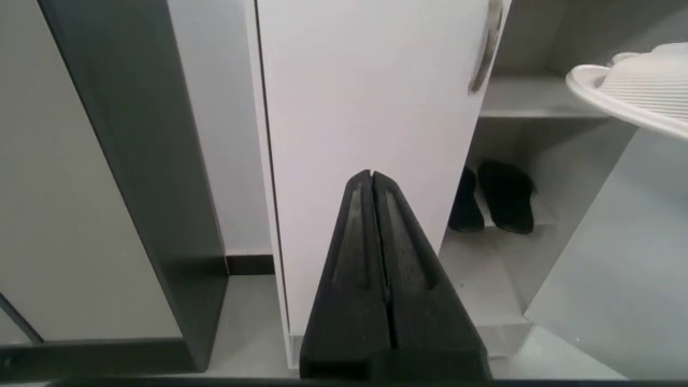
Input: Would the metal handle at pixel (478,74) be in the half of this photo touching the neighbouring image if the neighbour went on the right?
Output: Yes
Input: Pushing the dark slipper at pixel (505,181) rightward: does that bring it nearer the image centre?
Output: No
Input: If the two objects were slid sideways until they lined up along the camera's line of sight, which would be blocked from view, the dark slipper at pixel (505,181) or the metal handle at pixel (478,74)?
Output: The dark slipper
